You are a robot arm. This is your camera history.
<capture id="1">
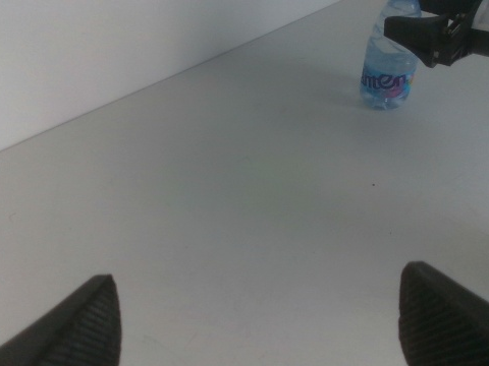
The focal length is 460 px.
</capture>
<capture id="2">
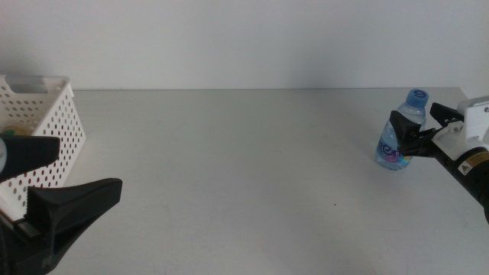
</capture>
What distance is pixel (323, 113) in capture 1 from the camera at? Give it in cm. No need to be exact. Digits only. 61
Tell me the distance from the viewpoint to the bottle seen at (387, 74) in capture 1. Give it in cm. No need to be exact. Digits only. 56
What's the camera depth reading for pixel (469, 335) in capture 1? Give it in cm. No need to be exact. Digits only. 9
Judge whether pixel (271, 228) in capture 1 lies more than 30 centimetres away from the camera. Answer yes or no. yes
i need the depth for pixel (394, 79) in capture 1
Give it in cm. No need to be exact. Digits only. 56
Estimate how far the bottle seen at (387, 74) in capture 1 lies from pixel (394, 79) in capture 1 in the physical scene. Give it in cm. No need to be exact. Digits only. 1
